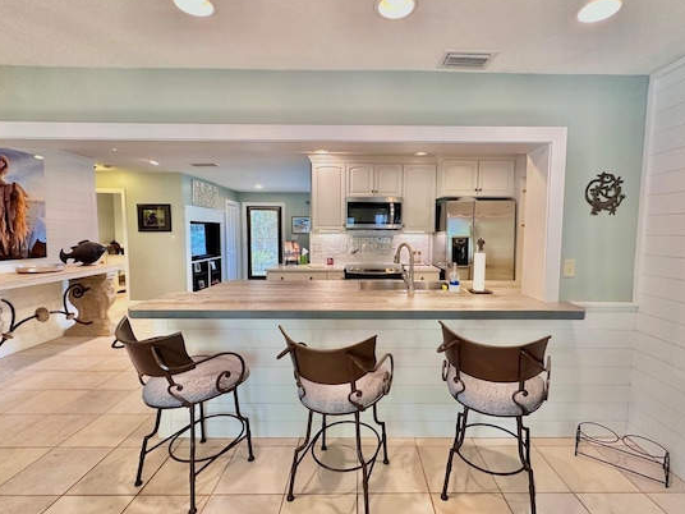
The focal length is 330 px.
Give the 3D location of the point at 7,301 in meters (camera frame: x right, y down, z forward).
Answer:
(-3.32, 0.44, 3.54)

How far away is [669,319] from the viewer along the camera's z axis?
6.34ft

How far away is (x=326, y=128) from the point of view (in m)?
2.21

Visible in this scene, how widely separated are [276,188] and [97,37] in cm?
630

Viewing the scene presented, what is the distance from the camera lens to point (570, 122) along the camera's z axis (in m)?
2.15

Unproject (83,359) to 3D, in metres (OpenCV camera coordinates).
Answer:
(-2.81, 1.12, 3.84)

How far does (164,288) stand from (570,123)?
651 centimetres

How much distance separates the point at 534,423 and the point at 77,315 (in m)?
5.42

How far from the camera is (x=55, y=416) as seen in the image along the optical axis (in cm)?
268

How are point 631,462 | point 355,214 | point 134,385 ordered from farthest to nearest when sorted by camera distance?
1. point 355,214
2. point 134,385
3. point 631,462

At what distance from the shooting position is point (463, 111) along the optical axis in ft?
7.19

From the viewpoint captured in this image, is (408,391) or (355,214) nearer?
(408,391)

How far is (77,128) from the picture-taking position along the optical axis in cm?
229

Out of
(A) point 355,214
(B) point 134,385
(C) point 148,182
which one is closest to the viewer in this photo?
(B) point 134,385

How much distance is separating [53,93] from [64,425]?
7.55ft

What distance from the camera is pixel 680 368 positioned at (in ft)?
6.04

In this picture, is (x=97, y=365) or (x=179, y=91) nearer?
(x=179, y=91)

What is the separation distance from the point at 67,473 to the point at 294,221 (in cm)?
696

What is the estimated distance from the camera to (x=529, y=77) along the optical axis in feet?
7.05

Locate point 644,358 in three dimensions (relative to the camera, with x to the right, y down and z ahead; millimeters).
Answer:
(2024, 678, 2100)

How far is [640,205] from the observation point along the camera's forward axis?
2.13m

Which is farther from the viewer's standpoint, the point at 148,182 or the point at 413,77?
the point at 148,182

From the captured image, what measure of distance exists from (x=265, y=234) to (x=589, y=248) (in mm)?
7787
